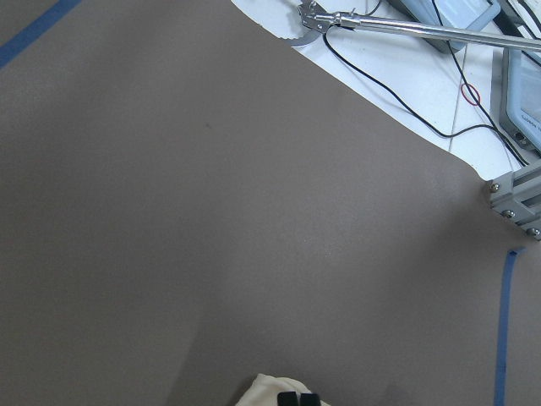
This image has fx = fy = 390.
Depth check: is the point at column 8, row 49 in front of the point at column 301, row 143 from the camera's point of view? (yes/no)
Yes.

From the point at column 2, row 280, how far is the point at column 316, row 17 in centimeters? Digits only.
46.2

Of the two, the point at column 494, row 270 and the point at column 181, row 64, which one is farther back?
point at column 494, row 270

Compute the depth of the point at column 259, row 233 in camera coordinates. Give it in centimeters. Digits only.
25.5

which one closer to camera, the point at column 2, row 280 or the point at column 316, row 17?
point at column 2, row 280

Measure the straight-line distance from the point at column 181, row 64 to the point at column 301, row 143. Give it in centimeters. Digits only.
10.4

